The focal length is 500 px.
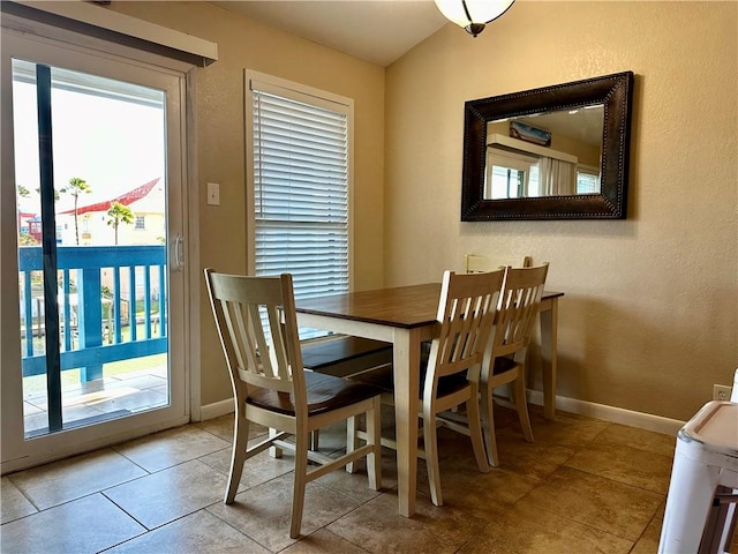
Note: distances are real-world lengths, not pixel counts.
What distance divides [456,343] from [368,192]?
1993mm

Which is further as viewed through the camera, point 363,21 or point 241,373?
point 363,21

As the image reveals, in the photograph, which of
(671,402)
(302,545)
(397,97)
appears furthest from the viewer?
(397,97)

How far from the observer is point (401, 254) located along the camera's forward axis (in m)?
3.83

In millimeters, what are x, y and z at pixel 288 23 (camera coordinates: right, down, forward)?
(-488, -1540, 3041)

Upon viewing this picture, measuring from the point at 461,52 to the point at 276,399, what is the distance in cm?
266

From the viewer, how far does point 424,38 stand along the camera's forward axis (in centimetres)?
355

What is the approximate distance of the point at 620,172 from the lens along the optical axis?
108 inches

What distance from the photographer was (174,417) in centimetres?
273

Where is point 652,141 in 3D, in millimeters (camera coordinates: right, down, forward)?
(1513, -724, 2672)

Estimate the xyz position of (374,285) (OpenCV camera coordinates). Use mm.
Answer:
(40, 67, 3900)

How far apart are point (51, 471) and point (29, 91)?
5.47ft

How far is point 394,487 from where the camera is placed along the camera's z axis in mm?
2086

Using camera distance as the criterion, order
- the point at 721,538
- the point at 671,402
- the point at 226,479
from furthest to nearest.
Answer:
the point at 671,402 → the point at 226,479 → the point at 721,538

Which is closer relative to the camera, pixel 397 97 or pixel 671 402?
pixel 671 402

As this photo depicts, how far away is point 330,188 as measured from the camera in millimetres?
3508

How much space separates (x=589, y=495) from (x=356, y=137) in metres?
2.70

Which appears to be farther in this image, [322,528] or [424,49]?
[424,49]

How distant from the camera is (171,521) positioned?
1824mm

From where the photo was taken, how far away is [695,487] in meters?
1.00

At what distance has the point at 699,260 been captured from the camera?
2553mm

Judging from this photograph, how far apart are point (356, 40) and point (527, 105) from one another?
123 centimetres

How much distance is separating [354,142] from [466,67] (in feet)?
3.01
